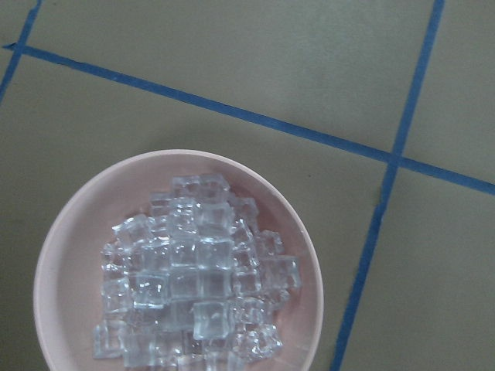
The real-world width of the ice located at (212, 318) is close to 2.8 cm.
The estimated distance from the pink bowl located at (67, 281) to the ice located at (212, 318) is 11.6 cm.
The pink bowl located at (67, 281) lies at roughly 27.6 cm from the camera.
